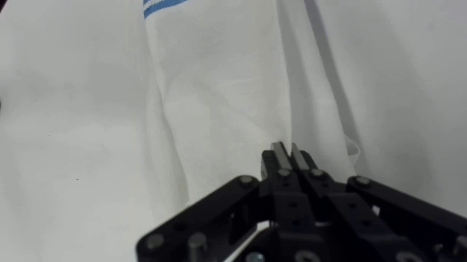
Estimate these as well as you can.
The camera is 0.259 meters above the tabletop.
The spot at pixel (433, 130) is 0.000 meters above the tabletop.
